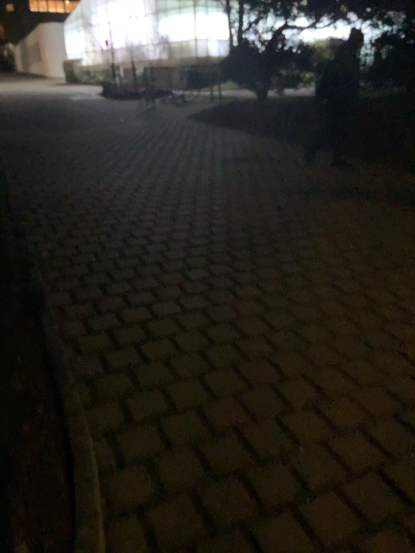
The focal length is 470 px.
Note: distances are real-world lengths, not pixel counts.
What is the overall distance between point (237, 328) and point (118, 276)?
1051 millimetres

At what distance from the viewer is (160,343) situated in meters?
2.60

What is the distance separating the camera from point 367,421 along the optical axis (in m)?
2.08

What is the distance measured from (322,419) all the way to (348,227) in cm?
273

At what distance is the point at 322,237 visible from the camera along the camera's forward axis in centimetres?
416

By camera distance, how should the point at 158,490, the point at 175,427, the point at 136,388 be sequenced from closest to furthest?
the point at 158,490, the point at 175,427, the point at 136,388

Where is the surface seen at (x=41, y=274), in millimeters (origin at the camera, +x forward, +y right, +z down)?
(3338, -1177, 28)

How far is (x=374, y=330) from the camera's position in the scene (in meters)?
2.76

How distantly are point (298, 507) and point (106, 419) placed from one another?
2.84 feet

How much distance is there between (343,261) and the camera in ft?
12.1

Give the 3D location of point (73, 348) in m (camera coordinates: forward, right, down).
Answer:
(2.51, -0.71, 0.41)

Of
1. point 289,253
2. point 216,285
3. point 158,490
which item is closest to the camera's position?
point 158,490

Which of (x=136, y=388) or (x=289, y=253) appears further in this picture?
(x=289, y=253)

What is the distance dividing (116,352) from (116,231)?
6.29 ft

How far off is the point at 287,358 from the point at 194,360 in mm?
495

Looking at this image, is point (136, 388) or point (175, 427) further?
point (136, 388)

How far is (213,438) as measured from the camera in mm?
1956

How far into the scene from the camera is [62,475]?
1.71m

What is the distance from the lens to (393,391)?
226 cm

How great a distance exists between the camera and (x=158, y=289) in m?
3.19

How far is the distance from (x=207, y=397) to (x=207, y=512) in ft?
1.99

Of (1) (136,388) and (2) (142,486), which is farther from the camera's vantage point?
(1) (136,388)

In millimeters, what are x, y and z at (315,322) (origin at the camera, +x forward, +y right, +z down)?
(2844, 660, 312)
